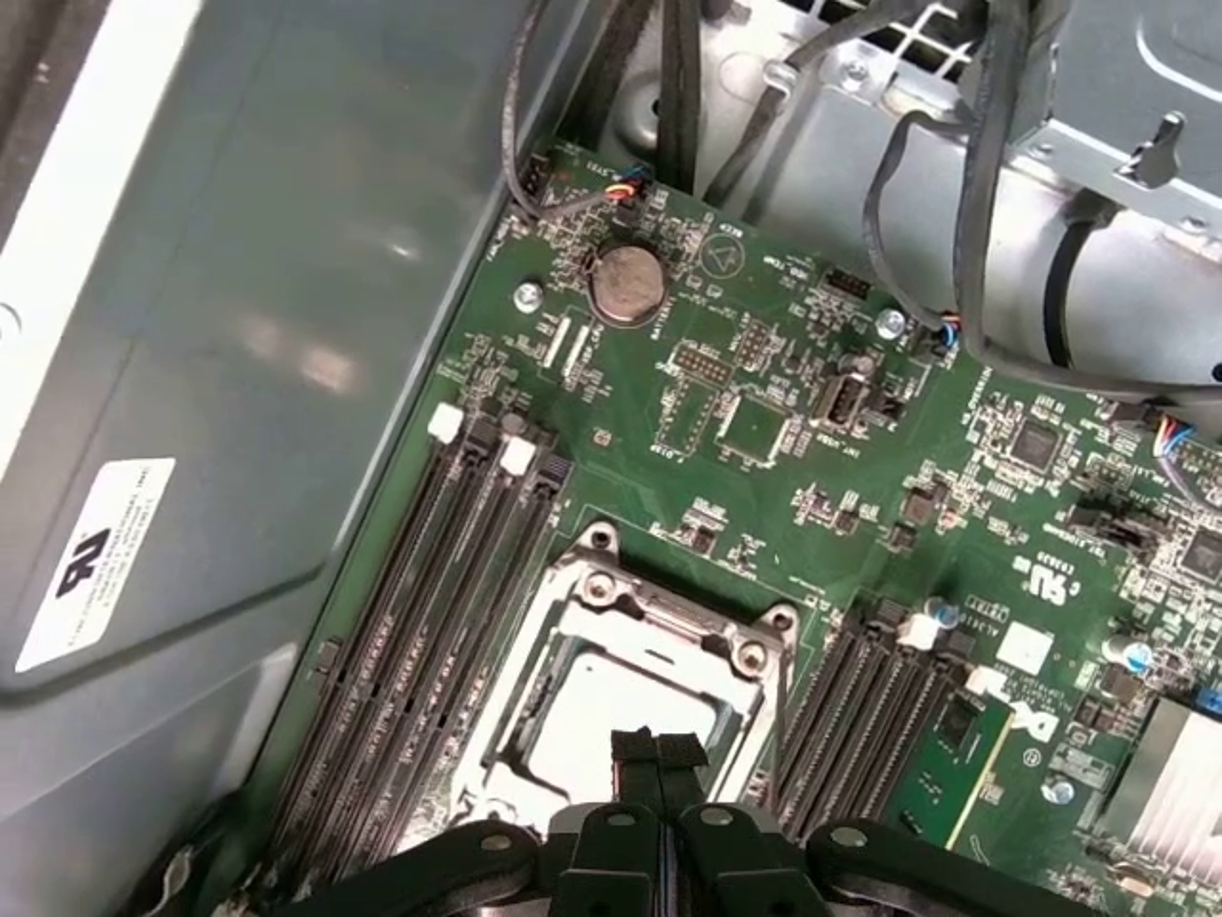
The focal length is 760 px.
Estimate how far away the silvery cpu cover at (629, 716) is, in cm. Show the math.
True span ~ 8.1 cm
Edge pixels: (505, 661), (766, 777)
Span in the image = sqrt((766 - 505)**2 + (777 - 661)**2) = 286 px
Depth = focal length * true span / span in the image = 760 * 8.1 / 286 = 21.5 cm
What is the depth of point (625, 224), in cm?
20.9
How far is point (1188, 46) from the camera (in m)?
0.126
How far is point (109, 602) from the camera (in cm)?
11.0
